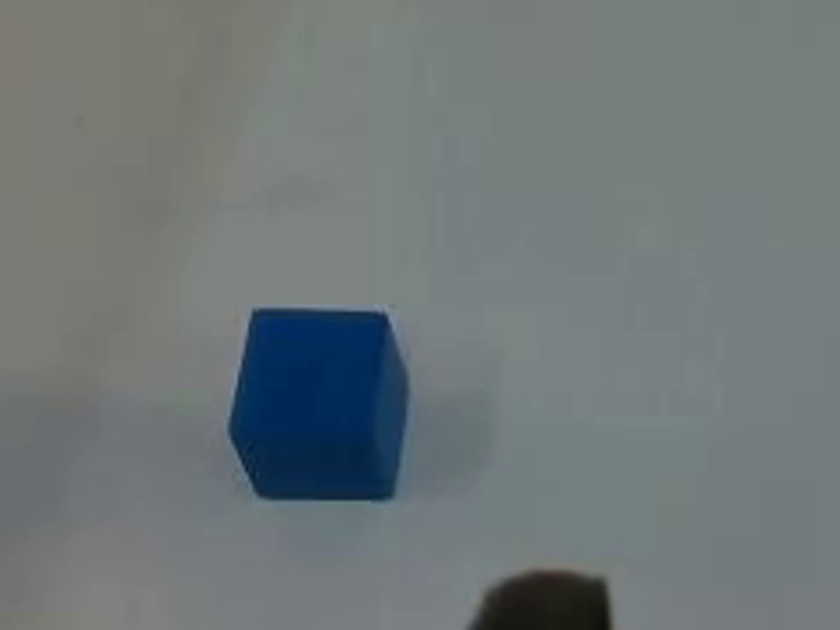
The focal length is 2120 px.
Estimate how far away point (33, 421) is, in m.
0.387
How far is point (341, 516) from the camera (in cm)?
37.3
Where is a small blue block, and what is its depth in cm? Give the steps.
Location: (316, 407)
Edges: (318, 309), (318, 502)
Size in the image = 502 - 309 = 193 px
Actual size ≈ 3.3 cm
Distance = focal length * actual size / size in the image = 2120 * 3.3 / 193 = 36.2 cm
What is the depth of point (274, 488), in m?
0.372
